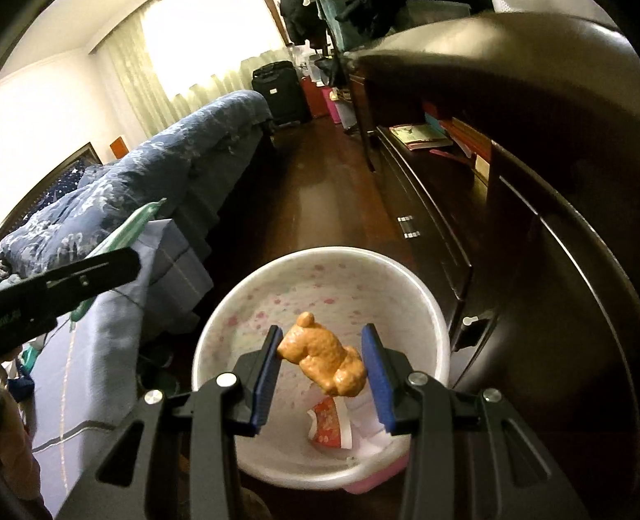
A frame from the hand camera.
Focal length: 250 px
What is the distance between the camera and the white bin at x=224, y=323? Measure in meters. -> The camera is 0.241 m from the white bin at x=224, y=323.
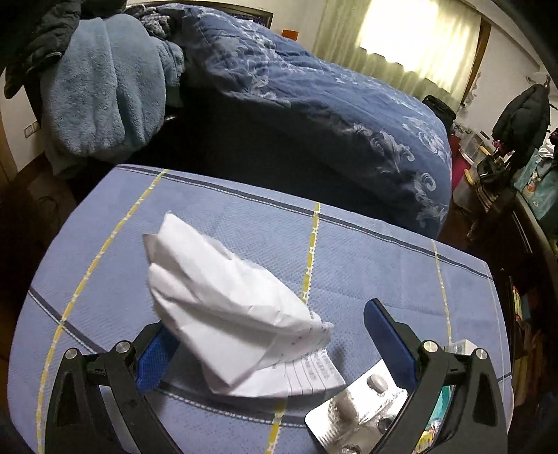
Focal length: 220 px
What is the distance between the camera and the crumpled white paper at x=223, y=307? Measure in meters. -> The camera is 0.075 m from the crumpled white paper at x=223, y=307.
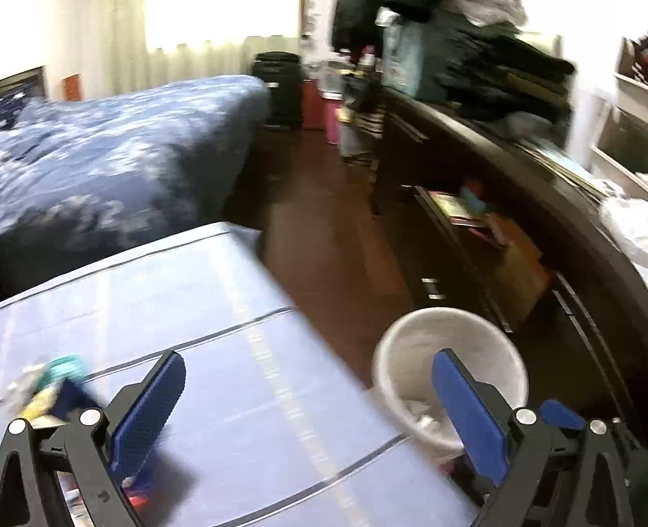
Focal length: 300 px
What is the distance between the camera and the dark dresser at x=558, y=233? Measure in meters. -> The camera is 0.357 m from the dark dresser at x=558, y=233.
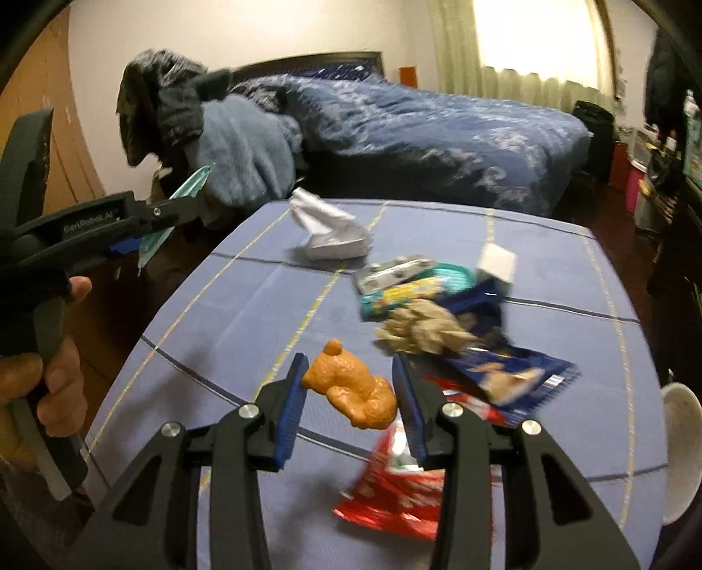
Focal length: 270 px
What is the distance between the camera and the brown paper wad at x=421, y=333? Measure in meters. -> The camera is 0.175 m from the brown paper wad at x=421, y=333.
